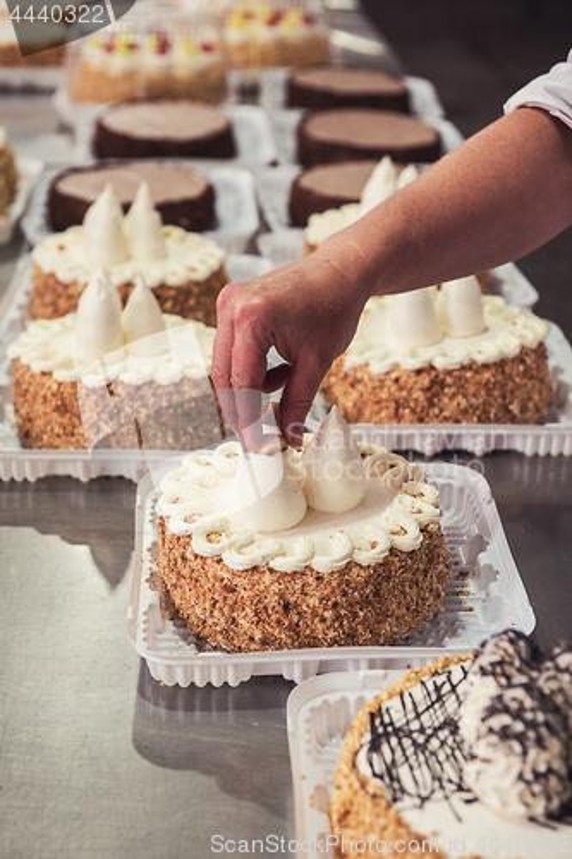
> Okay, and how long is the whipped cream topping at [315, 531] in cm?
19.3 centimetres
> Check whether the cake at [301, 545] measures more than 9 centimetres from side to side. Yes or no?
yes
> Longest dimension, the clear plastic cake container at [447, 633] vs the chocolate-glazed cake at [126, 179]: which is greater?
the clear plastic cake container
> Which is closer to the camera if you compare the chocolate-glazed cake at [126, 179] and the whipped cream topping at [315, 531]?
the whipped cream topping
